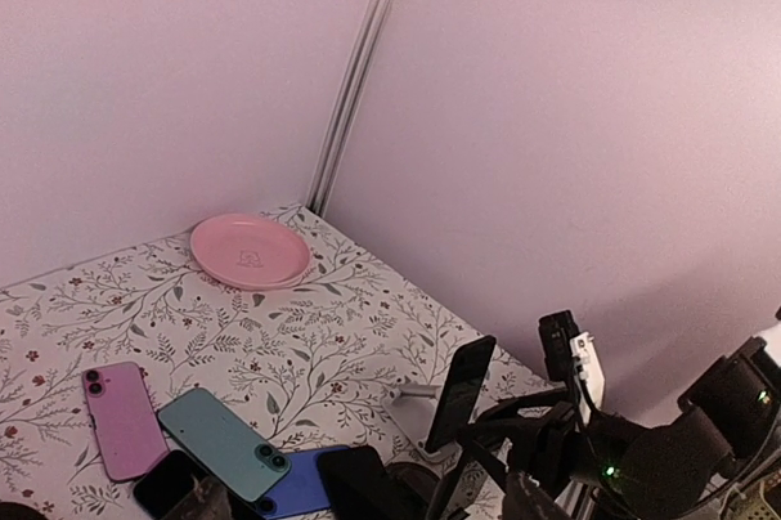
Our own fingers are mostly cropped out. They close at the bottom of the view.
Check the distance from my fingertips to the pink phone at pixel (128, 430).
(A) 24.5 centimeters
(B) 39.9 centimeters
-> (B) 39.9 centimeters
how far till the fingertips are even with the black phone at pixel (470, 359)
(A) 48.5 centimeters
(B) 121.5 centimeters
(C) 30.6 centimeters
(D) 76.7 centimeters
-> (C) 30.6 centimeters
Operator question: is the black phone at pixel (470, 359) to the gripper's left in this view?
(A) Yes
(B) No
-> (B) No
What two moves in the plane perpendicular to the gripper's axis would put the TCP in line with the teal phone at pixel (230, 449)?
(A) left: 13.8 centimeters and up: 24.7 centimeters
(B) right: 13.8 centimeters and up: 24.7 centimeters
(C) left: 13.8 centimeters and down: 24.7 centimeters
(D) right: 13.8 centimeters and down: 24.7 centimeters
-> (C) left: 13.8 centimeters and down: 24.7 centimeters
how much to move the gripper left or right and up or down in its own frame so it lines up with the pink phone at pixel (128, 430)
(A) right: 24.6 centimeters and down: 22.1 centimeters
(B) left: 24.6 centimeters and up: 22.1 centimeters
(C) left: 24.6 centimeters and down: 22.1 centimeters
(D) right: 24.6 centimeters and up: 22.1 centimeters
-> (C) left: 24.6 centimeters and down: 22.1 centimeters
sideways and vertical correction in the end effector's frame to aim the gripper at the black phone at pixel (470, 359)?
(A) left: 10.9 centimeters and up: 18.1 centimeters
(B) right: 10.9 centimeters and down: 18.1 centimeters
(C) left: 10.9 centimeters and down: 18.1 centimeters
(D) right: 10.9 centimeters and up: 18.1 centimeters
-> (B) right: 10.9 centimeters and down: 18.1 centimeters
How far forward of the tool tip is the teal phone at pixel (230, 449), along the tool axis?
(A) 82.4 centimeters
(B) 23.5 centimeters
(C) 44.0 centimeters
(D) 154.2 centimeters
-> (B) 23.5 centimeters
